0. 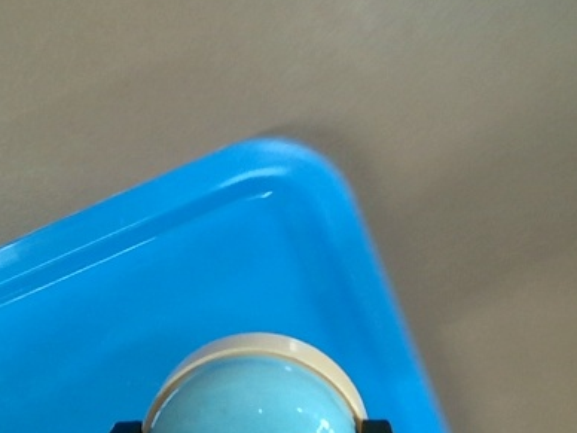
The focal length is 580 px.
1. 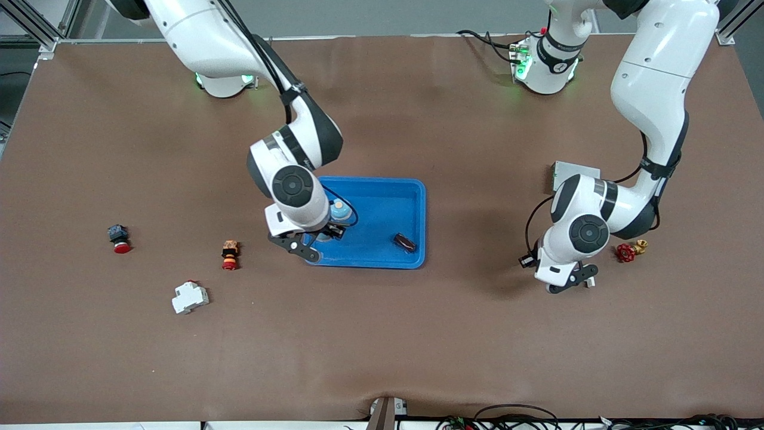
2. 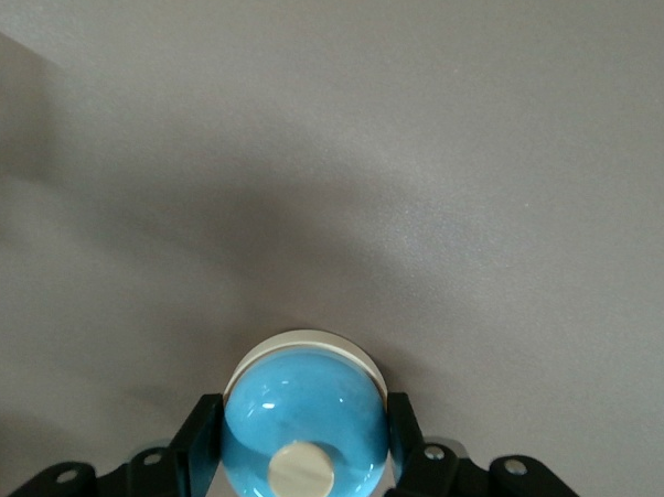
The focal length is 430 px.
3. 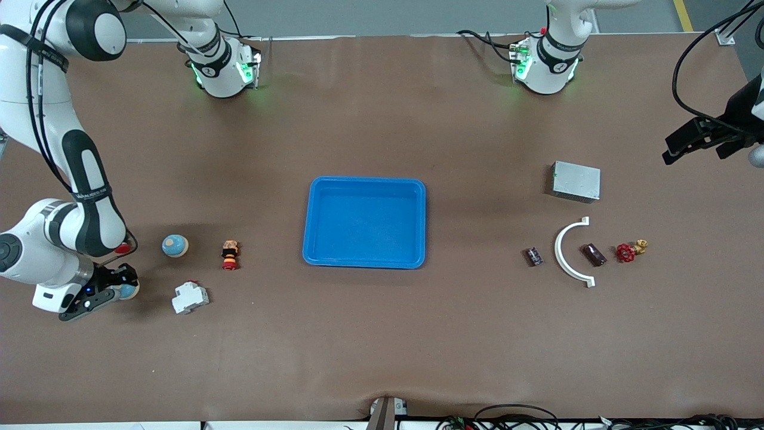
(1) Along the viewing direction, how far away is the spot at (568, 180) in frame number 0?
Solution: 10.4 inches
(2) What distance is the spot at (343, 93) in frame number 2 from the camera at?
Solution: 6.0 inches
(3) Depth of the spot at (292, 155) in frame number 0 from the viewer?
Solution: 8.6 inches
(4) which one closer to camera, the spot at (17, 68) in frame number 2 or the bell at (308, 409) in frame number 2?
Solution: the bell at (308, 409) in frame number 2
